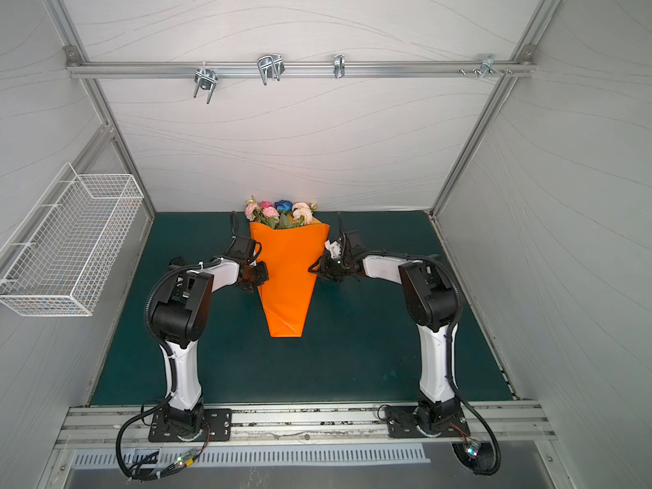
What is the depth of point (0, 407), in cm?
57.9
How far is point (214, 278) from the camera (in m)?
0.566
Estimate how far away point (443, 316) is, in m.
0.584
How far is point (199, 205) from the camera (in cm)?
123.2
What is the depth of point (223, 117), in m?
0.936
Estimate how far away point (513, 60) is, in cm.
82.1
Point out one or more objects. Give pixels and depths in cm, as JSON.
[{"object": "aluminium front rail", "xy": [81, 425], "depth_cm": 76.3}, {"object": "white wire basket", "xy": [61, 260], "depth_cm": 69.6}, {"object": "aluminium top crossbar", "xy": [76, 70], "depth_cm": 79.1}, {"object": "right metal bolt clamp", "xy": [487, 65], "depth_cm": 78.4}, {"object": "white vent grille", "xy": [185, 458], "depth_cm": 69.4}, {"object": "small metal bracket", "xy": [339, 67], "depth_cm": 80.4}]
